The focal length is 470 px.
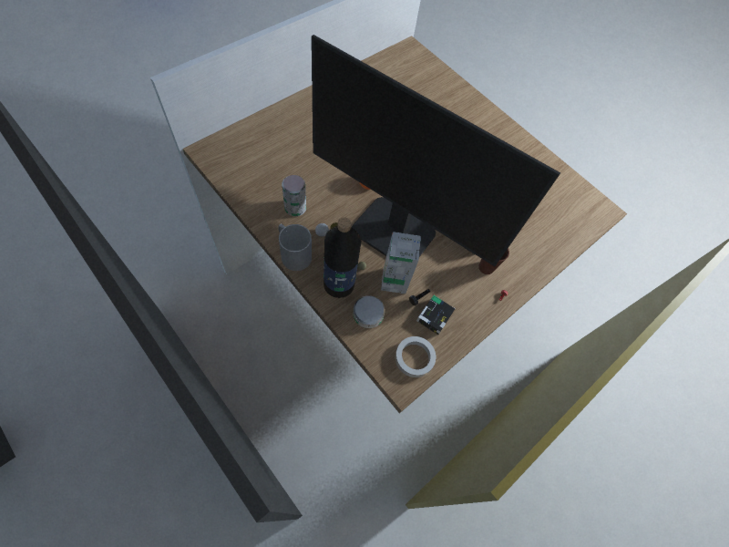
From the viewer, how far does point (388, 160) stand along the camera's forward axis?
3.897ft

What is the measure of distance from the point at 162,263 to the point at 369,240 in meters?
1.32

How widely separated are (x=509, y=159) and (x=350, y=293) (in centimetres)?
56.9

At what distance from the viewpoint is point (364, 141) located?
1.19 metres

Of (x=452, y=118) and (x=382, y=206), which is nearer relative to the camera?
(x=452, y=118)

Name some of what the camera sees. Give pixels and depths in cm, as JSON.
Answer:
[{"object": "can", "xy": [368, 312], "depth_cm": 126.0}, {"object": "box", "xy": [400, 262], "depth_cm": 117.7}, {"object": "monitor", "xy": [420, 160], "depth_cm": 111.7}, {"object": "bottle", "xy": [341, 259], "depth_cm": 111.4}]

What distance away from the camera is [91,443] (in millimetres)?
1878

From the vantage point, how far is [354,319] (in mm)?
1274

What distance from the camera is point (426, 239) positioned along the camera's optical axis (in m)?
1.41

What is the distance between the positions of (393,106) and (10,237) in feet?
7.08

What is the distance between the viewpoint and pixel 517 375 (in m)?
2.17

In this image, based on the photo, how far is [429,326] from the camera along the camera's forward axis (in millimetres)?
1276

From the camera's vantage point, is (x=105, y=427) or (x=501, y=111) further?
(x=105, y=427)

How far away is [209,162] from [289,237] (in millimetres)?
407

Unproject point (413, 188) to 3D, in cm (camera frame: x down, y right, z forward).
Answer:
(-21.9, 12.6, 120.8)

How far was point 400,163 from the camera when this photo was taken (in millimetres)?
1168

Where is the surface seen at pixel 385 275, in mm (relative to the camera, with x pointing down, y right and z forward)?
(6, 55, 1251)

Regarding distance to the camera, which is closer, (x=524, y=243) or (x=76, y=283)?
(x=524, y=243)
